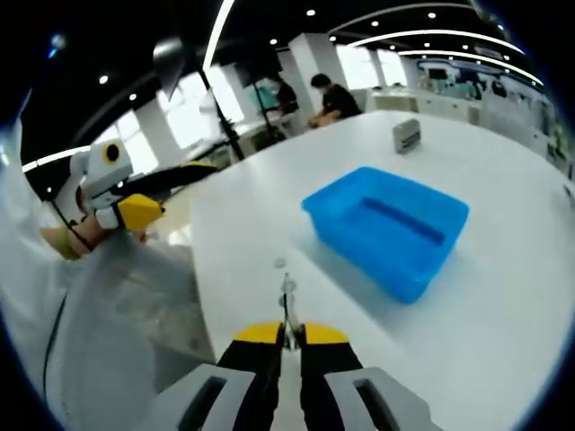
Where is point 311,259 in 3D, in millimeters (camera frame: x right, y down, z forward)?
(26, 37, 229)

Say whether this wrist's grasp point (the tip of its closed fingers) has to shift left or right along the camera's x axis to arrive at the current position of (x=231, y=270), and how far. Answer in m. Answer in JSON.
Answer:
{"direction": "left", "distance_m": 0.087}

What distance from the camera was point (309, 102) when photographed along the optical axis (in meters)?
3.626

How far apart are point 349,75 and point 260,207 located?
5.024 metres

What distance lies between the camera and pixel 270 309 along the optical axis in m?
0.190

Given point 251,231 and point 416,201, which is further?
point 251,231

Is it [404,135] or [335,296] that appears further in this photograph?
[404,135]

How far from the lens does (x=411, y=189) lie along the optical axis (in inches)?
7.76

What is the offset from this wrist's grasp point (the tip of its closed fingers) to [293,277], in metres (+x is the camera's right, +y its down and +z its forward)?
(-0.001, -0.005, 0.090)

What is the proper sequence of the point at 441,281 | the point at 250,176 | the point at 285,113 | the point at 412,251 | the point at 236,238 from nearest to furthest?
the point at 441,281 → the point at 412,251 → the point at 236,238 → the point at 250,176 → the point at 285,113

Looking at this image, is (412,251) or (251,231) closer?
(412,251)

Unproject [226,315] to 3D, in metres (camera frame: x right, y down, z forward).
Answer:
(-0.074, 0.102, 0.198)

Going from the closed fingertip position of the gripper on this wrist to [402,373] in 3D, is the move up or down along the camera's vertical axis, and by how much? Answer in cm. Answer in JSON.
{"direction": "down", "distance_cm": 5.5}

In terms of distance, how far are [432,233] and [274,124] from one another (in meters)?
2.082

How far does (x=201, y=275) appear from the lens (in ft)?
0.871

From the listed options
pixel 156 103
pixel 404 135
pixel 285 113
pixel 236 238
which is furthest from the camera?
pixel 156 103

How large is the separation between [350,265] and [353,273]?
0.038 feet

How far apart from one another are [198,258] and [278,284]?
0.567 ft

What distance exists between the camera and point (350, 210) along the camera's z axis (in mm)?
270

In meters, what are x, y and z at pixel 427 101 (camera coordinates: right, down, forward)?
(1.776, -1.665, 1.545)

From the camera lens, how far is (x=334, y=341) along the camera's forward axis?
3.10 inches

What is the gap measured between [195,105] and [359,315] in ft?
13.841

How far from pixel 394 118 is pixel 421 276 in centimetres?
87.0

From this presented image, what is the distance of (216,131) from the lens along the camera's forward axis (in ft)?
2.238

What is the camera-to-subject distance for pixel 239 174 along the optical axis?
1.926ft

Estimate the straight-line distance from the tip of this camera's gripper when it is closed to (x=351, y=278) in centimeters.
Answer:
8.9

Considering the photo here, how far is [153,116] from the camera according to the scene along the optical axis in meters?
2.528
